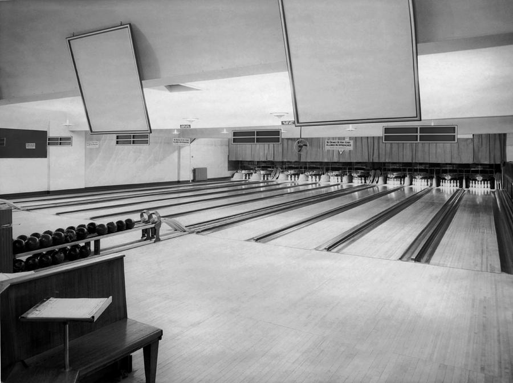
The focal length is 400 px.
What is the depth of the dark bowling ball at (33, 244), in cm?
458.6
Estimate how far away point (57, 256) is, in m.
4.926
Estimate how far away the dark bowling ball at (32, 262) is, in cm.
469.5
